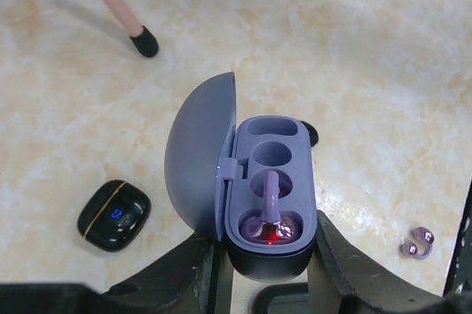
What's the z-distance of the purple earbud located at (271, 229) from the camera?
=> ~10.5 cm
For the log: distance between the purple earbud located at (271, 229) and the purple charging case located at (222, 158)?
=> ~2.4 cm
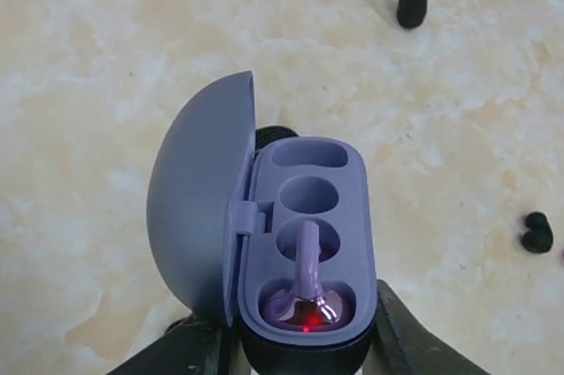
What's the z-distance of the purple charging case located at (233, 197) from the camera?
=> ~10.7 cm
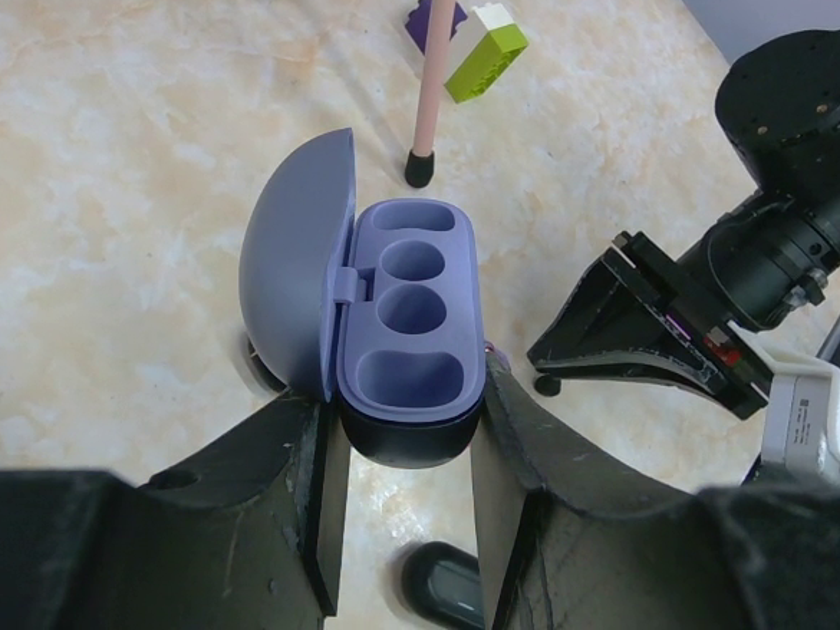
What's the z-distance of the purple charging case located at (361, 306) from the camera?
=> ~11.8 cm
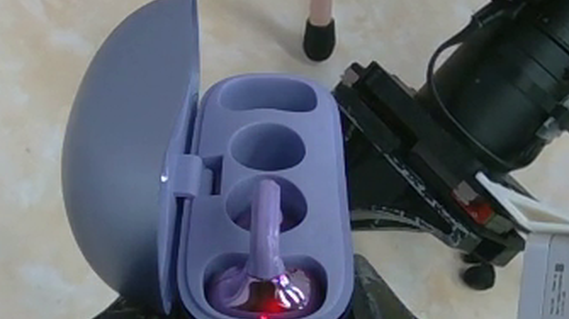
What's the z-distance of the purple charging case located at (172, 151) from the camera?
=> ~10.6 cm
